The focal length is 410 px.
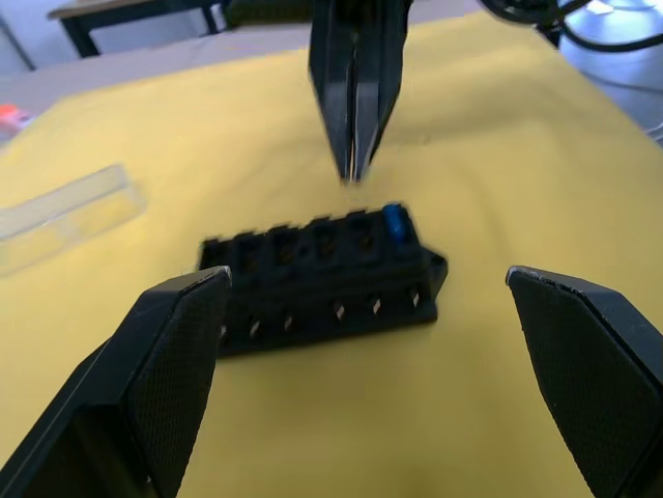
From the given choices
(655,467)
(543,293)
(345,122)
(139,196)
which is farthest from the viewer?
(139,196)

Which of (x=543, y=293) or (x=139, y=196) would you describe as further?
(x=139, y=196)

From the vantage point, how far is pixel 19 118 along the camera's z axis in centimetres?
44.9

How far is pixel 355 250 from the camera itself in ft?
0.510

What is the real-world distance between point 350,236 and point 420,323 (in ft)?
0.142

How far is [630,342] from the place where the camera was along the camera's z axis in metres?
0.063

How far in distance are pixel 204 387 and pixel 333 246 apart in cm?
8.7

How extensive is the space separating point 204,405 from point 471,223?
15.2 cm

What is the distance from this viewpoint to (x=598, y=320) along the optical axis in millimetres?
69

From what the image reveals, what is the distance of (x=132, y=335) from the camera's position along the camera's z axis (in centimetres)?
6.5

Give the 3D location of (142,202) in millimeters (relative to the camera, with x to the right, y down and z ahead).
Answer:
(-119, -29, 257)

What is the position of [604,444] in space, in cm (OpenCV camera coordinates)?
(4.5, 3.2, 6.6)

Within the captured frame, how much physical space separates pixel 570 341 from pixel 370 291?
0.277ft

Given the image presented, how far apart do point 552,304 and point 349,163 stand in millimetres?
87

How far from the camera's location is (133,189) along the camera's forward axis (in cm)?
24.9

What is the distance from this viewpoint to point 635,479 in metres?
0.061

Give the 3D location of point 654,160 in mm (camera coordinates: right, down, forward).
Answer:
(169, -46, 208)

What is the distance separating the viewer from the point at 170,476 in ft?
0.223

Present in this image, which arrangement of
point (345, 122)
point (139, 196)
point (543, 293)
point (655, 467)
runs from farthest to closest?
point (139, 196) → point (345, 122) → point (543, 293) → point (655, 467)

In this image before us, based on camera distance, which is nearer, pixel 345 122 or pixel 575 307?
pixel 575 307

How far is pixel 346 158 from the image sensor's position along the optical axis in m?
0.146

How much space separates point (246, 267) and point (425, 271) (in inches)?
2.75

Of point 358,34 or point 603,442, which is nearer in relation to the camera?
point 603,442
